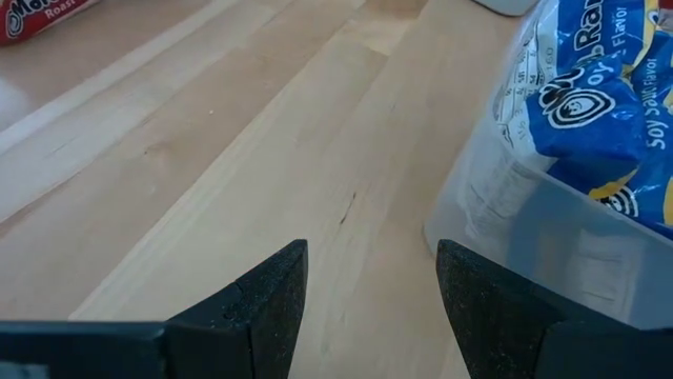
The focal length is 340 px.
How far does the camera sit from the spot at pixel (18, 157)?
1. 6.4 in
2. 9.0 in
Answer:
1
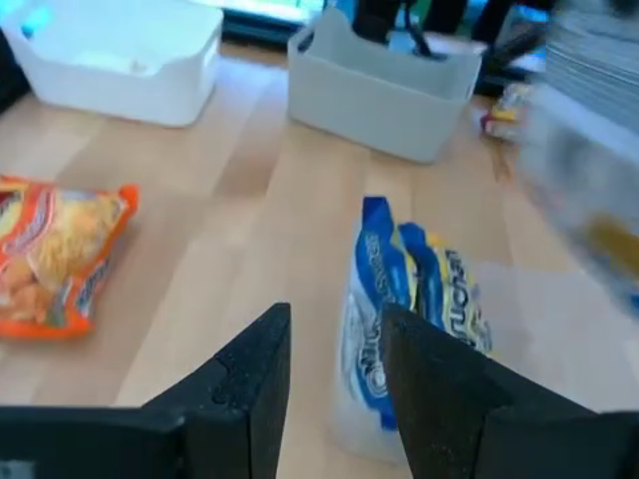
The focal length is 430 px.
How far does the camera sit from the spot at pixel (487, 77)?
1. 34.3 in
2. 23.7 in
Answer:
2
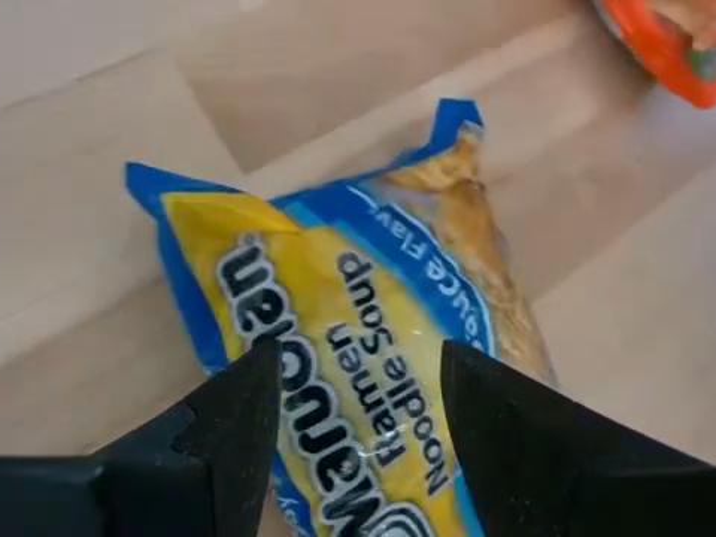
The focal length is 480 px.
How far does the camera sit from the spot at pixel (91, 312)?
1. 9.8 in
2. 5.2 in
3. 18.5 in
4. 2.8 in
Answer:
2
